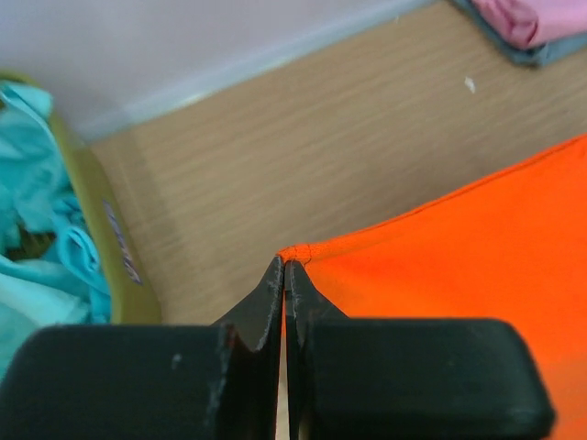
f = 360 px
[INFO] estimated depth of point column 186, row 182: 55.4 cm
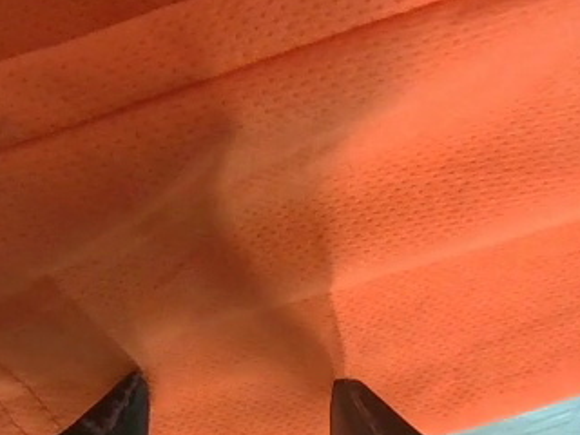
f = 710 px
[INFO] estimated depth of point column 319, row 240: 13.3 cm
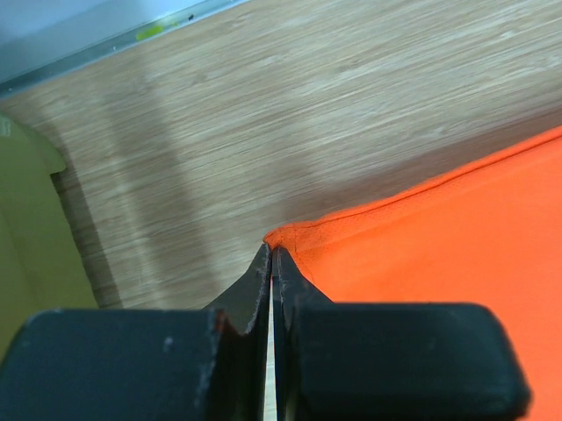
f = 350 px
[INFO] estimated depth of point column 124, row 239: 21.1 cm
